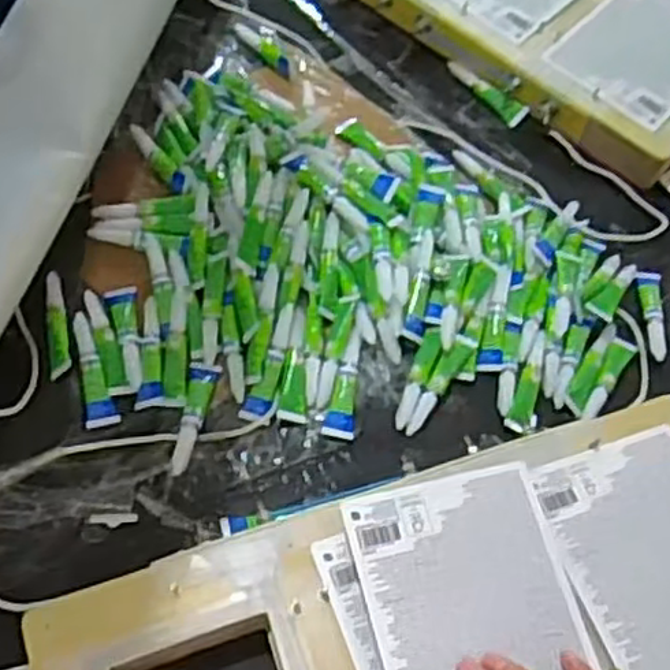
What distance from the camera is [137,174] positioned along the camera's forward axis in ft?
2.217

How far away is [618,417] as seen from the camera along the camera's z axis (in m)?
0.571

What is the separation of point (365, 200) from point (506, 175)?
13.9 cm

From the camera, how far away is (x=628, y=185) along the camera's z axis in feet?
2.357

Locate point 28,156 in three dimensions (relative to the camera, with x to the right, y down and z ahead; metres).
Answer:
(-0.193, -0.112, 0.574)

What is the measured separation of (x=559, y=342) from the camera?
0.632m

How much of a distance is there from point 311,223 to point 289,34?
9.10 inches

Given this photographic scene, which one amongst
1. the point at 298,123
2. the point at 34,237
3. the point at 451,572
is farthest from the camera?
the point at 298,123

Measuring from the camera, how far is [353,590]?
1.631 feet

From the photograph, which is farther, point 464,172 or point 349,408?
point 464,172

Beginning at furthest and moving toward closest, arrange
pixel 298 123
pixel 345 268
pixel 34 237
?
pixel 298 123, pixel 345 268, pixel 34 237

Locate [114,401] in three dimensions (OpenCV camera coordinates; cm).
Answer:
(-14.2, 4.3, 58.0)

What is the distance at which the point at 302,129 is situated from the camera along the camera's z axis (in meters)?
0.695

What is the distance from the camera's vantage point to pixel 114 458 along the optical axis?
56.1 cm

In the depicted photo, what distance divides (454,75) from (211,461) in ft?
1.347

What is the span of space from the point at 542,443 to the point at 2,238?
1.171 ft

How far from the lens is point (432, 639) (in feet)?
1.547

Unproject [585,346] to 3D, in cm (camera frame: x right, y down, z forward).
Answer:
(18.0, 0.8, 63.8)

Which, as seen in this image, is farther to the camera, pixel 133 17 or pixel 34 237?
pixel 133 17

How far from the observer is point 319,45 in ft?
2.557

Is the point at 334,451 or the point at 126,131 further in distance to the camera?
the point at 126,131

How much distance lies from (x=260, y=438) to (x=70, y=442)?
0.387 ft

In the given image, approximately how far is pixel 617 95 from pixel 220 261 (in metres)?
0.361
